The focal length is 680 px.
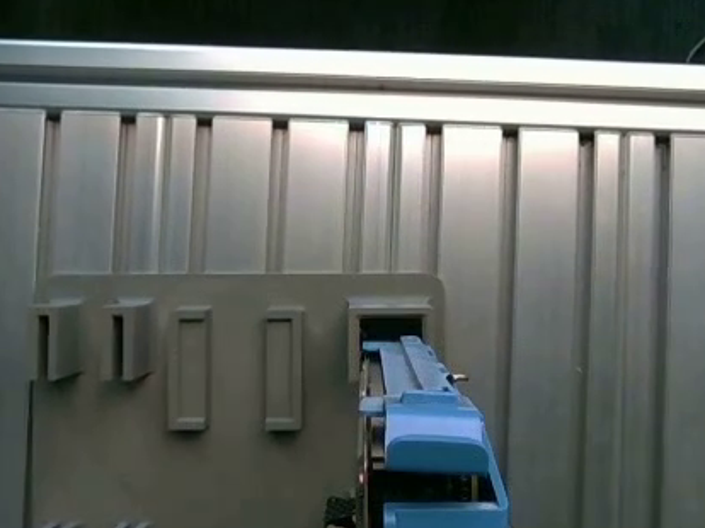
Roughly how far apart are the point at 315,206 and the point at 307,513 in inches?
6.06

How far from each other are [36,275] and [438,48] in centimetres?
94.4

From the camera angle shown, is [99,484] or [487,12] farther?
[487,12]

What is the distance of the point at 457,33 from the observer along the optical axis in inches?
45.48

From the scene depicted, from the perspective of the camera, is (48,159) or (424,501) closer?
(424,501)

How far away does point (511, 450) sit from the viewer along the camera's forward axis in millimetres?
345

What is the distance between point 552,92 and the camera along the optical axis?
34.5 cm

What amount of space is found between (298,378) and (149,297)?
0.086 metres

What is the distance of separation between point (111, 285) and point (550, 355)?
226 mm

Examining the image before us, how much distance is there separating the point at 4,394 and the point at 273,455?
0.143 meters

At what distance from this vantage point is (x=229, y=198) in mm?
350

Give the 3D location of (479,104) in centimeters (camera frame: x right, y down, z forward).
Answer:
(6.6, -8.3, 34.5)

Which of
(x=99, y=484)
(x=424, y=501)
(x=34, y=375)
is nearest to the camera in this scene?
(x=424, y=501)

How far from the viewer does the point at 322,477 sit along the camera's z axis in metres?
0.341

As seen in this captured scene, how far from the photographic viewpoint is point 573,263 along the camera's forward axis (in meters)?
0.344

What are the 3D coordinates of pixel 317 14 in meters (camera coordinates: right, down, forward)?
(-0.061, -0.439, 1.168)

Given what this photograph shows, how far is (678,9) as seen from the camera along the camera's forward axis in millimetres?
1141

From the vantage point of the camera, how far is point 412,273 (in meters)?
0.341

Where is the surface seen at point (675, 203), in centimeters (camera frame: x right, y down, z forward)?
(16.8, -3.1, 34.2)

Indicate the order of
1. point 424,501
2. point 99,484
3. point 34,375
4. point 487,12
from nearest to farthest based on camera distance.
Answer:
1. point 424,501
2. point 34,375
3. point 99,484
4. point 487,12

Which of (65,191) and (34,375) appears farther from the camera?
(65,191)

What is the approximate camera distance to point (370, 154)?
0.348 meters

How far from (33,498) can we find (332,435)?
0.156 meters
